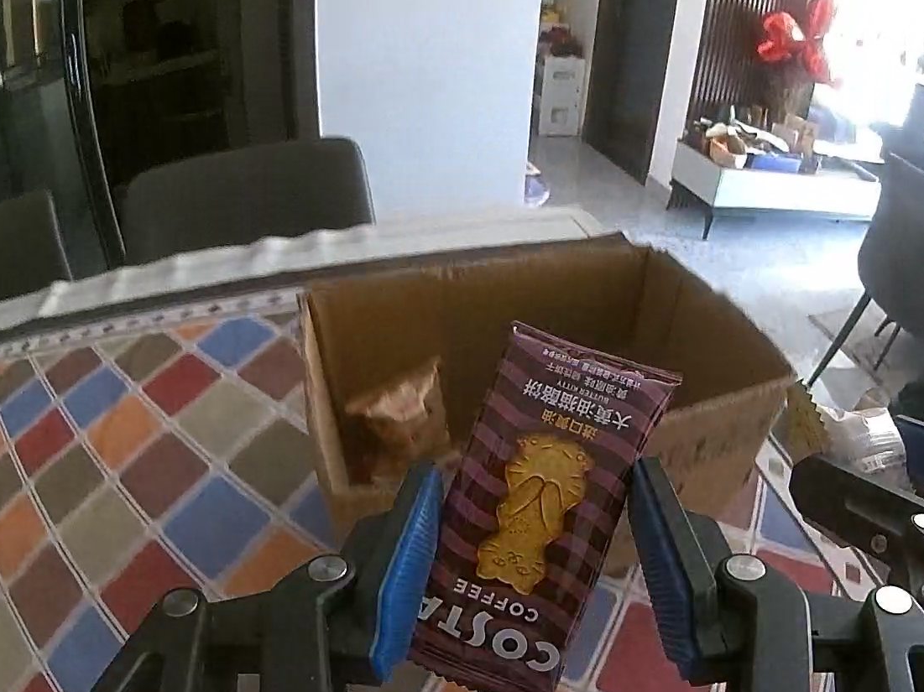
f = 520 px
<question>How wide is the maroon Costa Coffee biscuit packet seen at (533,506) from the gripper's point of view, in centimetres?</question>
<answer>3.9 cm</answer>
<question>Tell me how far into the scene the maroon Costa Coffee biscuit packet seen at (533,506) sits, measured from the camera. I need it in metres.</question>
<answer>0.113 m</answer>
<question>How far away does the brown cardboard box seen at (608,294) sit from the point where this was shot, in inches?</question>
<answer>13.8 in</answer>
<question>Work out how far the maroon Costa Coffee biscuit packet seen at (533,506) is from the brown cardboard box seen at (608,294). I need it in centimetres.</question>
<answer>25.3 cm</answer>
